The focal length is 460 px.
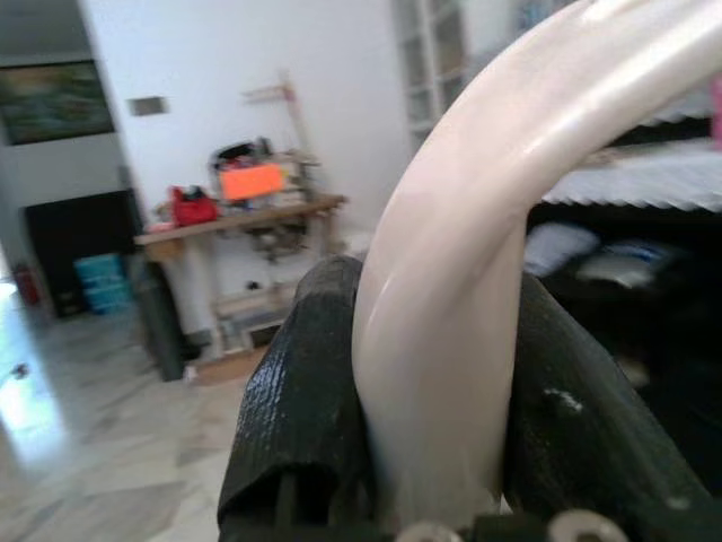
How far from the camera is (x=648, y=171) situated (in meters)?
1.004

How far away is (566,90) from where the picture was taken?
0.067 m

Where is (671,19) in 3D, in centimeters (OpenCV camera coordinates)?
(4.3, -3.3, 6.3)

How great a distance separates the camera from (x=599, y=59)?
6.5 cm

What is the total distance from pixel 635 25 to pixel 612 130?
1.4 cm

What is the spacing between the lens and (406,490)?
6.2 centimetres

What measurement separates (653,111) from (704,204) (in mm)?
1077

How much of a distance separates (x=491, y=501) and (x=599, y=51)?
67 mm

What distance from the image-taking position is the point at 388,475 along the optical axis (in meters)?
0.061

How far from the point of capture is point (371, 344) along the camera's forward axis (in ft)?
0.192

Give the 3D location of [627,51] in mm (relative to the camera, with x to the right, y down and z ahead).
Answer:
(38, -30, 64)

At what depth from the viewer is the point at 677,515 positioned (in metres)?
0.064

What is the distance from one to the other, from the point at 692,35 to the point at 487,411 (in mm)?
58

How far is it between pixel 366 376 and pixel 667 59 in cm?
6.1

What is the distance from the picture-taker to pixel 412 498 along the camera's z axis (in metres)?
0.063

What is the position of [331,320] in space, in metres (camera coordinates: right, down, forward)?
(-0.004, 0.008, 0.068)

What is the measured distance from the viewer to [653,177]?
995 mm
